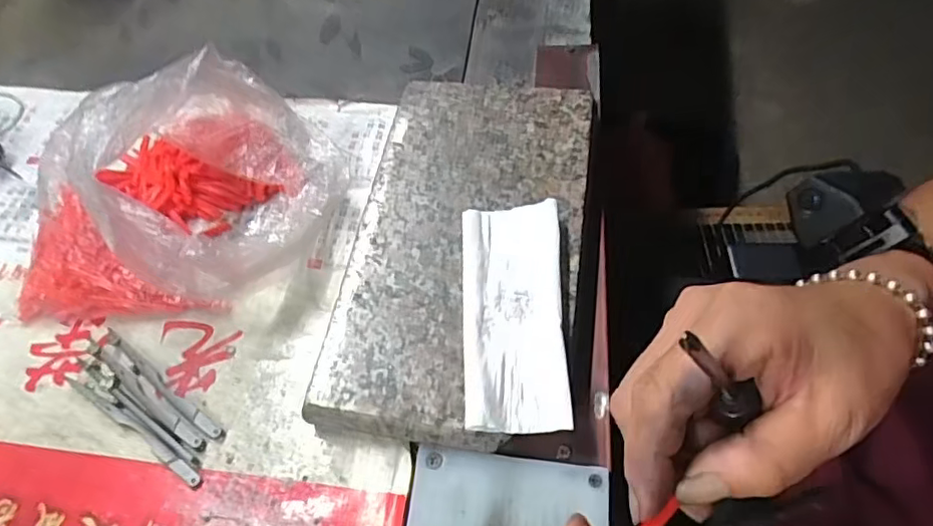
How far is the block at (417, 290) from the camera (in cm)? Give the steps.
Endpoints: (526, 87), (414, 442)
Physical span ≈ 22.5 cm
Span in pixels = √((526 - 414)² + (442 - 87)²) = 372 px
Focal length ≈ 580 px
Depth = focal length × physical span / span in pixels = 580 × 22.5 / 372 = 35.1 cm
